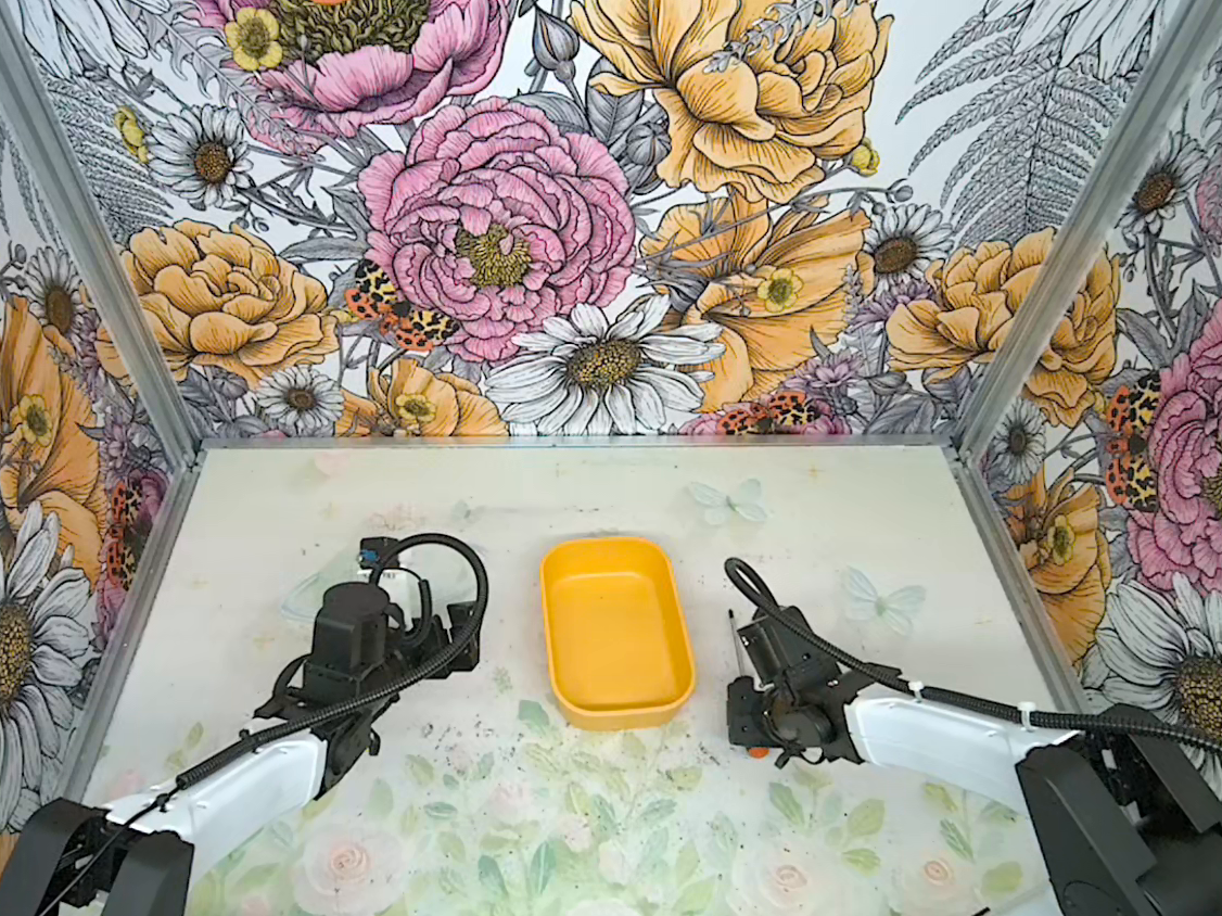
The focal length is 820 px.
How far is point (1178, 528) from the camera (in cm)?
87.8
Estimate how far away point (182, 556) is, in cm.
111.4
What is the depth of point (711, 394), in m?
1.216
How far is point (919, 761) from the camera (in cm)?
60.9
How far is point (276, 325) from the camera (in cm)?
112.0
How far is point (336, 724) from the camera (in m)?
0.655
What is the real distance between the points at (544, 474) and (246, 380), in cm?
45.3
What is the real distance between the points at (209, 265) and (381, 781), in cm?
67.4
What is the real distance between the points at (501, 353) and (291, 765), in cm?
70.5
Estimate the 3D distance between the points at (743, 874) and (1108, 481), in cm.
63.9
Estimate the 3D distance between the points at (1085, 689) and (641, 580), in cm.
56.5
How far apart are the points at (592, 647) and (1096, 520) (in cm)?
63.5
